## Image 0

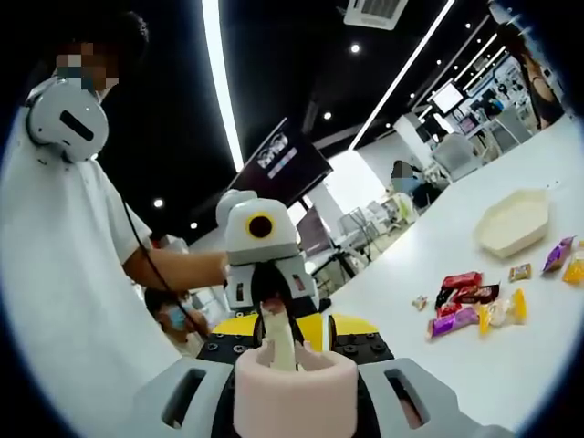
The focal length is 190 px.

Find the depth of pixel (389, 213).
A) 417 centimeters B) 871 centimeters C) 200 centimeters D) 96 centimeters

A) 417 centimeters

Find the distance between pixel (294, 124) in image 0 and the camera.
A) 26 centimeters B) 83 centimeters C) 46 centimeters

B) 83 centimeters

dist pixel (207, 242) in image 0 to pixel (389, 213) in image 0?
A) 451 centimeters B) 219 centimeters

A) 451 centimeters

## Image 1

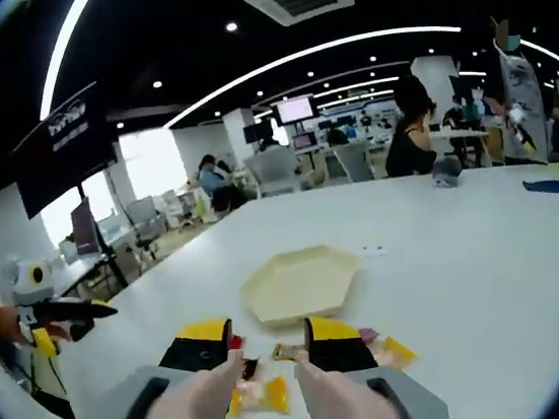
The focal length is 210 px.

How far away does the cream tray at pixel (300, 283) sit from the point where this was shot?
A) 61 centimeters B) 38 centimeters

B) 38 centimeters

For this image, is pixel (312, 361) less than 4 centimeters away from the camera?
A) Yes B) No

B) No

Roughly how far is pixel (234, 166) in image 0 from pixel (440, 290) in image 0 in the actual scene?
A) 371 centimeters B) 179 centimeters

A) 371 centimeters

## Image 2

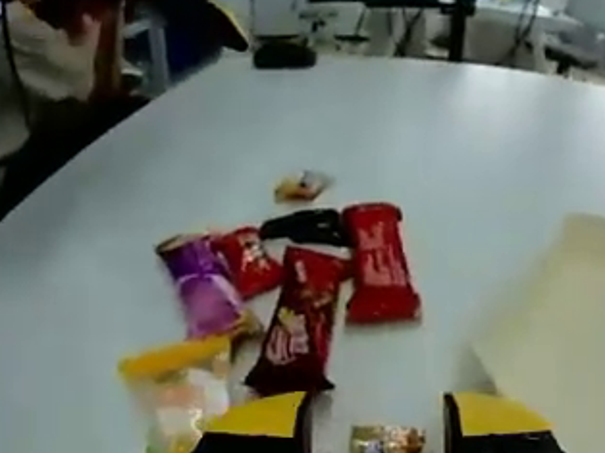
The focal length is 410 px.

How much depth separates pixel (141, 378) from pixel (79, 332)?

4 centimeters.

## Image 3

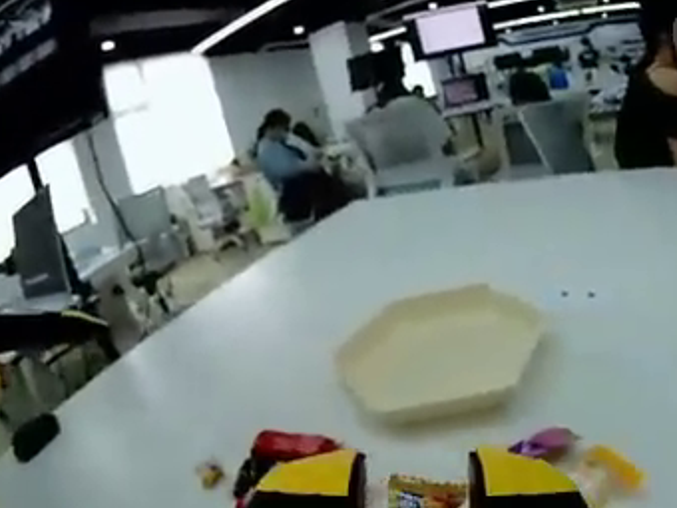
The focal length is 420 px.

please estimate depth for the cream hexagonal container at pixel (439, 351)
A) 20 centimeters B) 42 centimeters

B) 42 centimeters

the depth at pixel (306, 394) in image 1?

6 centimeters.

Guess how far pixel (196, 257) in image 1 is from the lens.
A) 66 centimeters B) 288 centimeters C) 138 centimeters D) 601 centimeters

A) 66 centimeters

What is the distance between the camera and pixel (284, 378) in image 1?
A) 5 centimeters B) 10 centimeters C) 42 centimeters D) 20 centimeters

D) 20 centimeters

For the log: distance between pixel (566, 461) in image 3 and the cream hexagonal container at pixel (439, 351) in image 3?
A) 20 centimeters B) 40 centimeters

A) 20 centimeters

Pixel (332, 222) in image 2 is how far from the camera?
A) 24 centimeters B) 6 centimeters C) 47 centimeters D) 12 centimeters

A) 24 centimeters

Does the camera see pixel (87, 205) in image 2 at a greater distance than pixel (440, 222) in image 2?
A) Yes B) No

A) Yes

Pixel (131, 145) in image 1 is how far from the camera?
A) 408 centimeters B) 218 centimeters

A) 408 centimeters

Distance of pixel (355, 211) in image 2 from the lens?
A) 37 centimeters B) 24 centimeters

B) 24 centimeters

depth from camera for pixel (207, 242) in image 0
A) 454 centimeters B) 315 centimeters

A) 454 centimeters

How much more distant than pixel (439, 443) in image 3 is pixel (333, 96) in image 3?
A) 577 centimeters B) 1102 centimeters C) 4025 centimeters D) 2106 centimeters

A) 577 centimeters

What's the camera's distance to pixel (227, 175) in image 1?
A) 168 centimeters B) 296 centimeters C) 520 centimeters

B) 296 centimeters

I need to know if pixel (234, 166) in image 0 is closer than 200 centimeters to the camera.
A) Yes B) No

B) No

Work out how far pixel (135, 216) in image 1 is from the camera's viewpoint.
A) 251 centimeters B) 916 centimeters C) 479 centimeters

A) 251 centimeters

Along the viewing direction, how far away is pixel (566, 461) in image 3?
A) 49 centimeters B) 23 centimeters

B) 23 centimeters

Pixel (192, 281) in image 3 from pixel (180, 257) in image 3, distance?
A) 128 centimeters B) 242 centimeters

A) 128 centimeters

